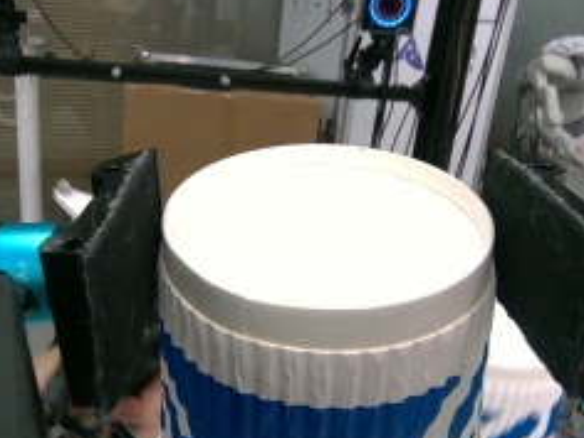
As for the spot at (444, 38) and the spot at (565, 112), the farther away is the spot at (565, 112).
In this image, the depth of the spot at (162, 127) is roughly 1.91 m.
By my estimate, the spot at (275, 105) is 2.00 m from the camera.
Of the spot at (454, 23) and the spot at (107, 28), the lower depth value goes to the spot at (454, 23).
The camera sees the spot at (35, 129) at a depth of 2.05 m.
The Euclidean distance from the spot at (275, 105) to the spot at (162, 127) measures 0.43 m.
